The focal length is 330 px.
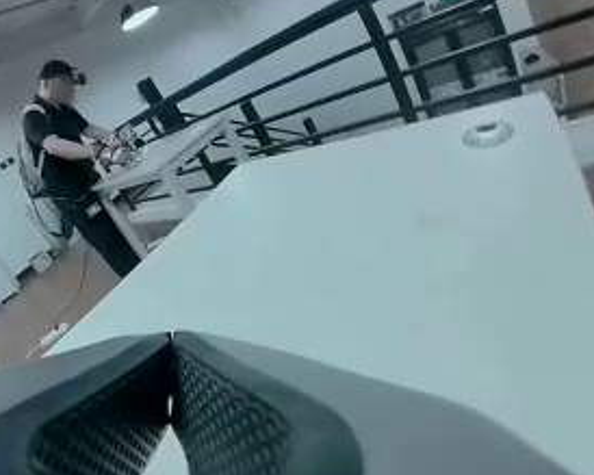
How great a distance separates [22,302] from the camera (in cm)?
264.6

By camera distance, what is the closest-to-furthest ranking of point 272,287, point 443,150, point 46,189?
point 272,287 < point 443,150 < point 46,189

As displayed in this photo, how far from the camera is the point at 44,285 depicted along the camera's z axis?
2821mm

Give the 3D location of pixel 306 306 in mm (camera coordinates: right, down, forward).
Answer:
(11, 67, 333)

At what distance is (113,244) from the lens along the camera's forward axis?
174.5 cm

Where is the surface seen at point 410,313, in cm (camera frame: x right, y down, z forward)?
(9.3, 6.2, 28.2)

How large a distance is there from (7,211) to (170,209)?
7.221 ft

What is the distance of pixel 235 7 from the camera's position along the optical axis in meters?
5.160

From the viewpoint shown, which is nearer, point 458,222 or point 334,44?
point 458,222

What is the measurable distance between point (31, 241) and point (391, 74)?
13.344 feet

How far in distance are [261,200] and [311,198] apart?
0.333ft

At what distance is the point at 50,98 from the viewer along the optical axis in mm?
1301

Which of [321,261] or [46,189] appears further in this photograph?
[46,189]

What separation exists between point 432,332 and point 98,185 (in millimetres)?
1800

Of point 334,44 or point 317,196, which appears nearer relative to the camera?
point 317,196

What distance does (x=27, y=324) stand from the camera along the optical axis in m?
2.265

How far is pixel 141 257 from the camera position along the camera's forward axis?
1909 mm

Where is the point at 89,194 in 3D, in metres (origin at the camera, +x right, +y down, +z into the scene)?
(-1.142, -0.217, 1.567)

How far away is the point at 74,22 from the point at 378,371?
523.4cm

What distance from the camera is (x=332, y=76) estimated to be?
514.6 cm

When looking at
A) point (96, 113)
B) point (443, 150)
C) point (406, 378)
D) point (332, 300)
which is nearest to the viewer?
point (406, 378)

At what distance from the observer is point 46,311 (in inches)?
92.80

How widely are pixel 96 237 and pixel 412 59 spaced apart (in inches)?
218.62
